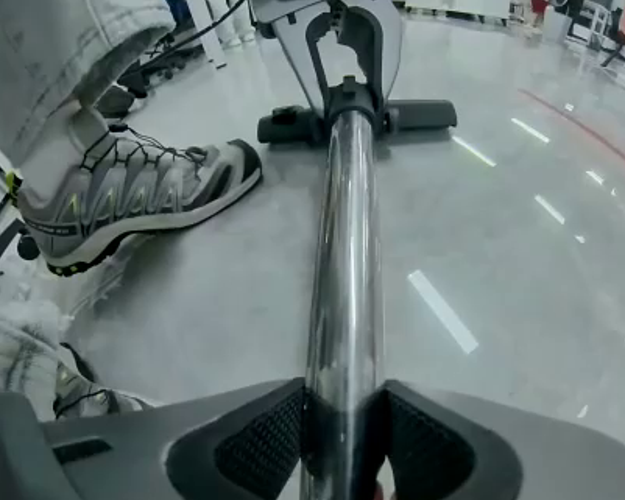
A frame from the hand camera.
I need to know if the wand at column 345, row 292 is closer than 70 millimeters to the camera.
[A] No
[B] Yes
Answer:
A
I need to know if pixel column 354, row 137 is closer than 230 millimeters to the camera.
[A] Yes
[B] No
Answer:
A
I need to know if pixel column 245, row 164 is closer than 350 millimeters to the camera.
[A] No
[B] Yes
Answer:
B
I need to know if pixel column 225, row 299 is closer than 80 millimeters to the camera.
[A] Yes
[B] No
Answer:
B
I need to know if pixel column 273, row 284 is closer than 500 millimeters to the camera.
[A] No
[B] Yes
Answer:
B
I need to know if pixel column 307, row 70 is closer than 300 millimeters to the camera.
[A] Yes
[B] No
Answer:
A
